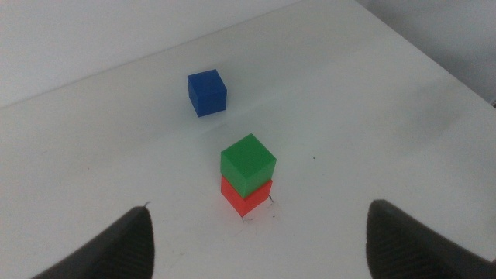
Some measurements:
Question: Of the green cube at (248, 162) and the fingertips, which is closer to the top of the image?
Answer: The green cube at (248, 162) is nearer the top of the image than the fingertips.

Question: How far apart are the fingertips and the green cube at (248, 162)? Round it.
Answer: Looks like 0.30 m.

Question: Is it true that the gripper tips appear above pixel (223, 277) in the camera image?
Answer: Yes.

